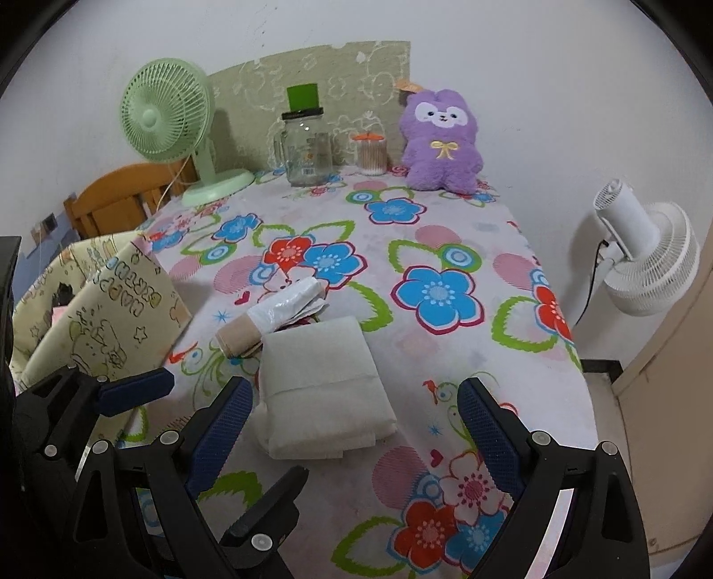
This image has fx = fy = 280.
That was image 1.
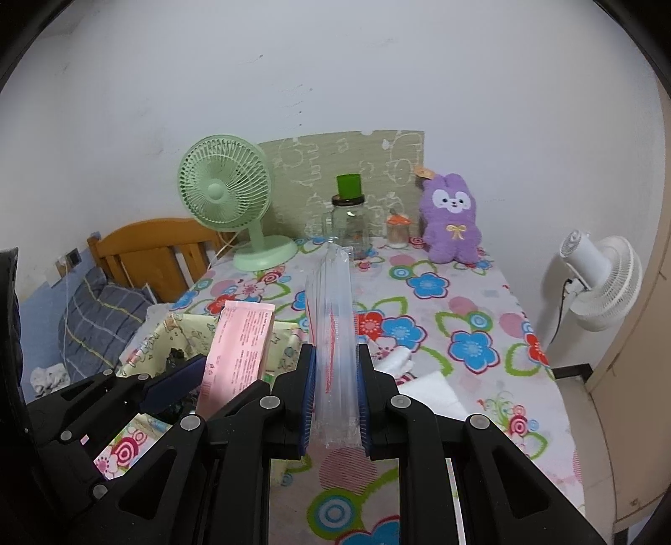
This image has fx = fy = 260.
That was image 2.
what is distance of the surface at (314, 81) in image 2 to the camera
Roughly 0.485 metres

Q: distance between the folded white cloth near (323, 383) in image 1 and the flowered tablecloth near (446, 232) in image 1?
Roughly 0.243 metres

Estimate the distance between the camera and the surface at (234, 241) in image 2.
Roughly 0.766 metres

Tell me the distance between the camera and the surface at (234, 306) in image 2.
Roughly 0.168 metres

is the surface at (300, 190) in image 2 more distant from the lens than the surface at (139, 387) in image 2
Yes

